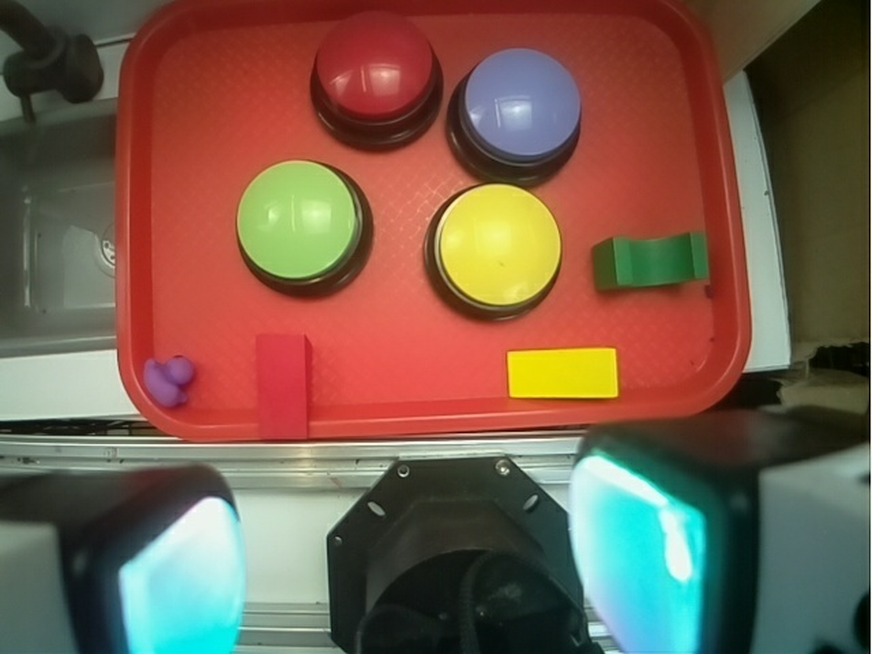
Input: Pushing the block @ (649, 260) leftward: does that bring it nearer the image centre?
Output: yes
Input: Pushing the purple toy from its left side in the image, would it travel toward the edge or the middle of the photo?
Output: the middle
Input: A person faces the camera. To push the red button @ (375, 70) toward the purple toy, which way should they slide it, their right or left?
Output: right
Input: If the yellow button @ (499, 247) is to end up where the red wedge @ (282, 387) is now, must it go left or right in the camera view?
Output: left
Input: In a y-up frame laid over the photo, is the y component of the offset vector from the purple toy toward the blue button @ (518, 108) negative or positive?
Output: positive
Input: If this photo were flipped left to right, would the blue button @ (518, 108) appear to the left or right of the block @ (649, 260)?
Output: right
